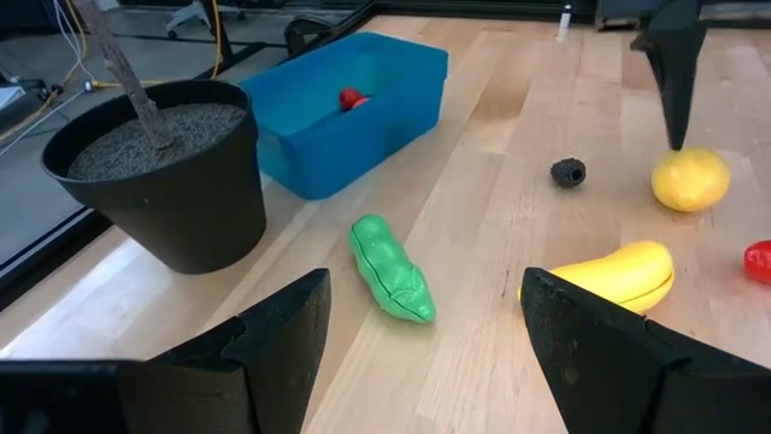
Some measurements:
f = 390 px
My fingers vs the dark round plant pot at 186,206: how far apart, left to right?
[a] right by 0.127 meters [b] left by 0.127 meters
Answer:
b
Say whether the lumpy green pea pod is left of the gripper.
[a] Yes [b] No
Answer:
a
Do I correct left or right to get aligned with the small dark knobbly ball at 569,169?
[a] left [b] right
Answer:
b
